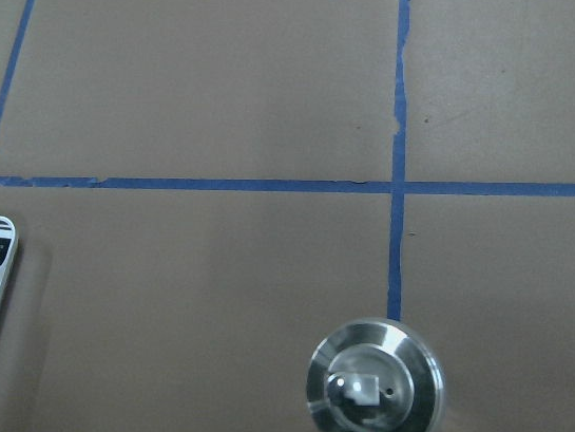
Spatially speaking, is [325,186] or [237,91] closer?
[325,186]

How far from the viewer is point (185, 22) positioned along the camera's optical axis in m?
0.472

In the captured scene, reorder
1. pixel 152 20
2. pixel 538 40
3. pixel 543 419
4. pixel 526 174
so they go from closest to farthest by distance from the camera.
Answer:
pixel 543 419
pixel 526 174
pixel 538 40
pixel 152 20

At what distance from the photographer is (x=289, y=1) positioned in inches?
17.86

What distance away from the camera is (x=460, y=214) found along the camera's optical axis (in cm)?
36.5

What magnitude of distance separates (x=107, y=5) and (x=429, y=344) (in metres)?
0.448

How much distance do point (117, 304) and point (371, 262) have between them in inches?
8.21

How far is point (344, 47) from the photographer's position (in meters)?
0.427

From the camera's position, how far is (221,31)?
0.460 m

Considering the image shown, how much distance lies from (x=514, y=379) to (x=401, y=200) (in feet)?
0.481

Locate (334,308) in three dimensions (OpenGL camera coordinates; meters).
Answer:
(0.035, -0.069, -0.365)

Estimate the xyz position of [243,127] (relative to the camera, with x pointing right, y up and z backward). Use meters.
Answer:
(-0.039, 0.078, -0.426)

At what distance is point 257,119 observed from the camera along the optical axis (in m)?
0.425

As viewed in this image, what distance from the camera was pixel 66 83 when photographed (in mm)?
482

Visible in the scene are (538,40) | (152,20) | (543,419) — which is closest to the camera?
(543,419)

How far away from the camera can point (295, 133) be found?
0.413 meters

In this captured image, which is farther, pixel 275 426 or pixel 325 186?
pixel 325 186

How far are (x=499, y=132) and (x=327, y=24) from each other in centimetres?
17.9

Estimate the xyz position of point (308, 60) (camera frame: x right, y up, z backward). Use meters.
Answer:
(0.019, 0.138, -0.431)

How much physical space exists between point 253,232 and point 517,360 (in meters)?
0.212

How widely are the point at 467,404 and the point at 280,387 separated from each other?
0.426 feet

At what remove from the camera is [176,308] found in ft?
1.284

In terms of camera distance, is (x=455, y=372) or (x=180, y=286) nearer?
(x=455, y=372)
